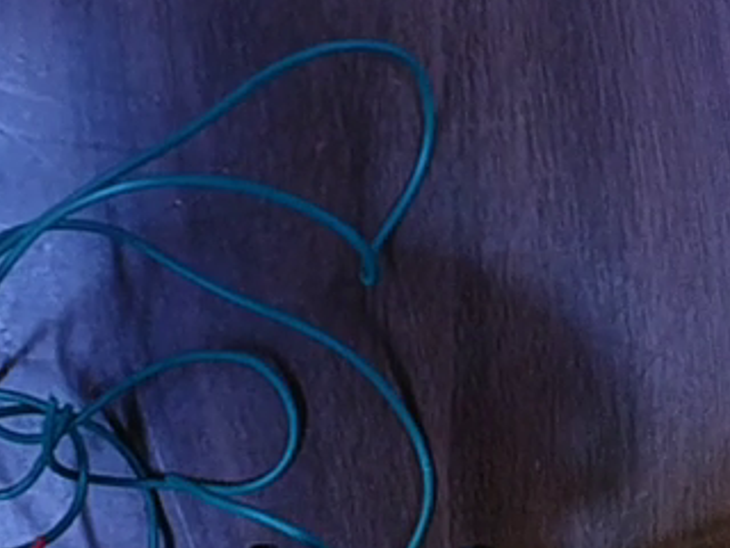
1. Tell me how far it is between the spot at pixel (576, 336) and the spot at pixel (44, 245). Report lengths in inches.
about 4.2 in
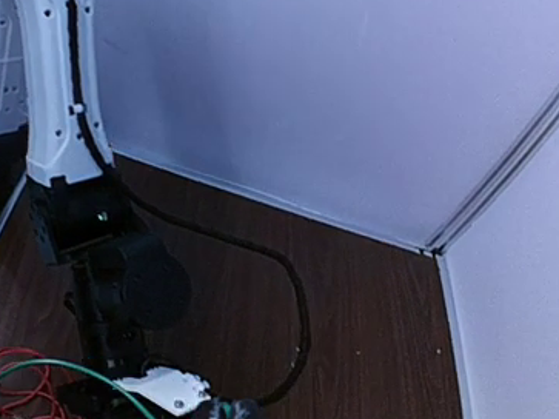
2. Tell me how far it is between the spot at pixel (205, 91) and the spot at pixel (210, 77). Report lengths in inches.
about 1.0 in
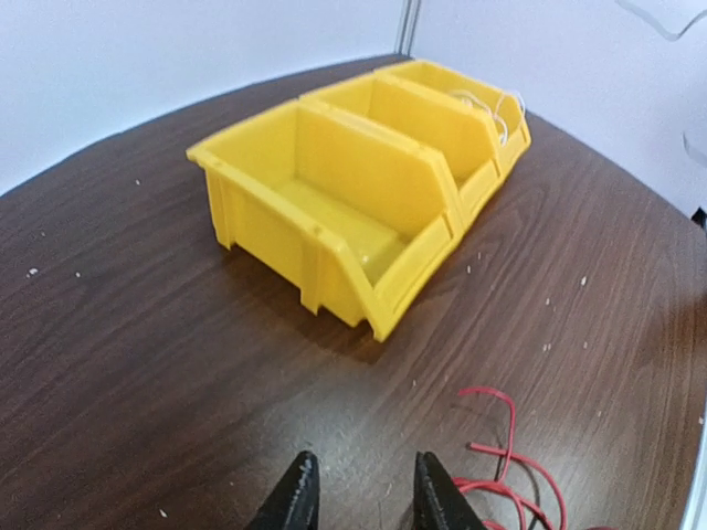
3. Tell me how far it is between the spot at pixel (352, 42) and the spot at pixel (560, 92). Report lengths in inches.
about 16.0 in
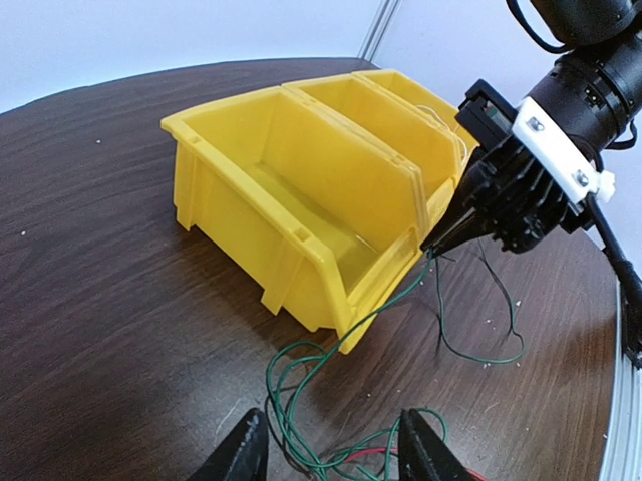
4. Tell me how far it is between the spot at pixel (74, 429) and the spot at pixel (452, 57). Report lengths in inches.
about 31.6 in
